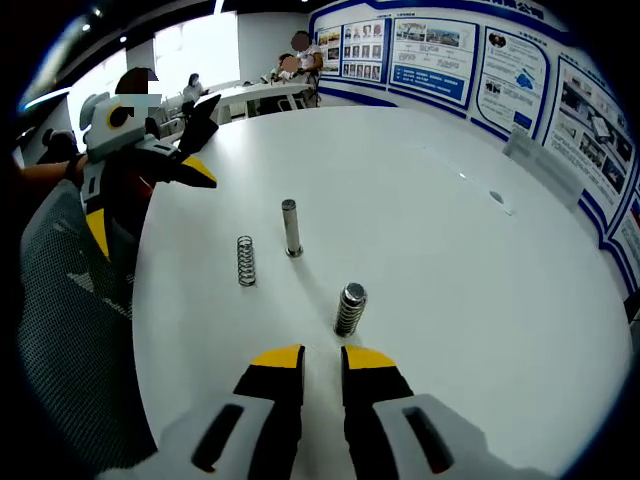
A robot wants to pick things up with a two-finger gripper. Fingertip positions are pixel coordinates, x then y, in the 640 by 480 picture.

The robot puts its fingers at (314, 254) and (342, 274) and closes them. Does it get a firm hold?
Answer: No

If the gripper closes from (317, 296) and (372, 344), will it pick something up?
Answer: Yes

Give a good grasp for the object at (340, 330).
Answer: [[322, 306], [375, 322]]

